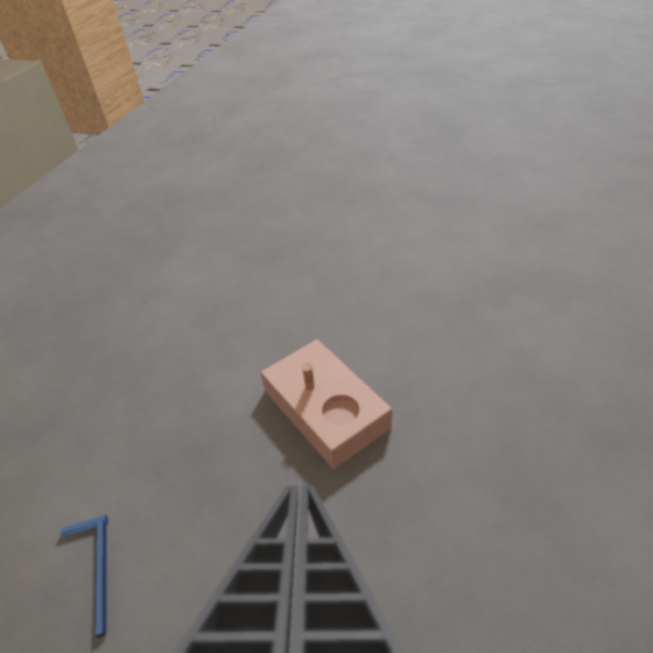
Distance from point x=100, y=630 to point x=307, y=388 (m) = 0.129
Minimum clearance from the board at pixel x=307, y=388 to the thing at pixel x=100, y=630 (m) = 0.093
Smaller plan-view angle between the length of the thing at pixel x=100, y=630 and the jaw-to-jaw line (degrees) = 74
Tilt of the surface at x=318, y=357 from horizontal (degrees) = 0
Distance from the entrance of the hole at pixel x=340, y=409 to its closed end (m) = 0.005
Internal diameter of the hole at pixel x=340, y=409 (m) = 0.018
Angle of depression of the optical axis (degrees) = 44
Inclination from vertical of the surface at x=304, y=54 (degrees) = 90
